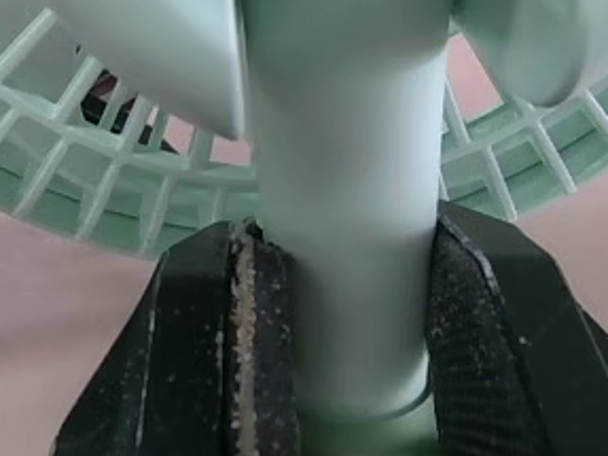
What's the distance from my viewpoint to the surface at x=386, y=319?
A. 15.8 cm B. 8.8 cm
B

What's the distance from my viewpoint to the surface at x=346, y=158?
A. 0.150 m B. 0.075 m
B

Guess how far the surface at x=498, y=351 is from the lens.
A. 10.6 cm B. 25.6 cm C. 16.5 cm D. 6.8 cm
D

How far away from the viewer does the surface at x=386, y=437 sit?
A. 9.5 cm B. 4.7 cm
A

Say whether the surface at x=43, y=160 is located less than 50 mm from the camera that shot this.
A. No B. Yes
A

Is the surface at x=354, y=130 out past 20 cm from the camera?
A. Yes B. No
B

